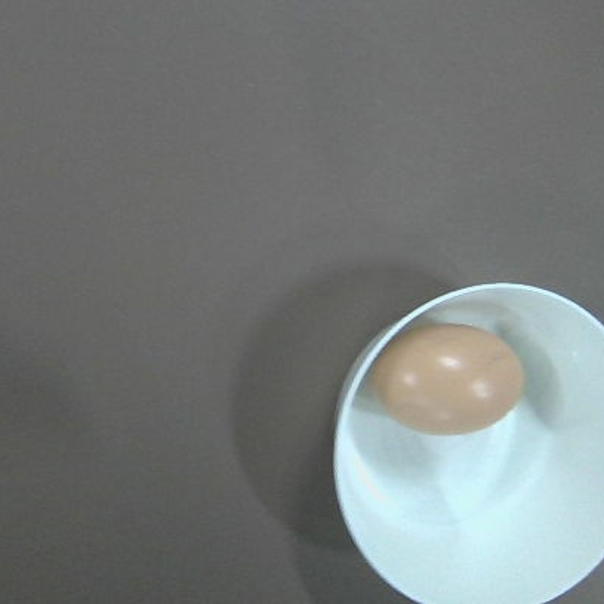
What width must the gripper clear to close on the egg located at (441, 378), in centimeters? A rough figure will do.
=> 4 cm
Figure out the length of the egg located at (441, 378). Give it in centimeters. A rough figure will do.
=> 6 cm
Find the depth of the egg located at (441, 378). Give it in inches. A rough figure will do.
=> 11 in
